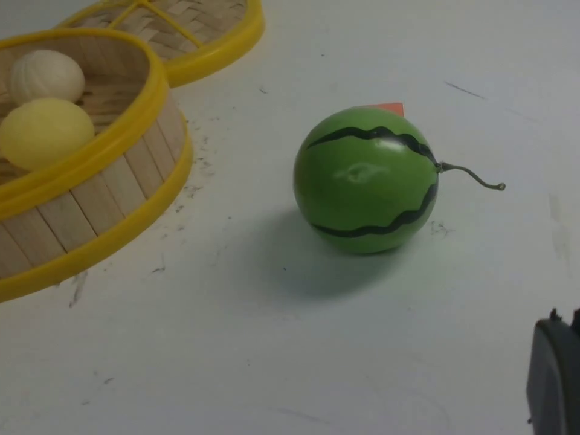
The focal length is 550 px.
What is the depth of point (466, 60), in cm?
45.0
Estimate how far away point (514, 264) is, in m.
0.285
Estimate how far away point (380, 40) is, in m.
0.495
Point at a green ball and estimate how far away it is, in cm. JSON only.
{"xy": [367, 170], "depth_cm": 25.3}
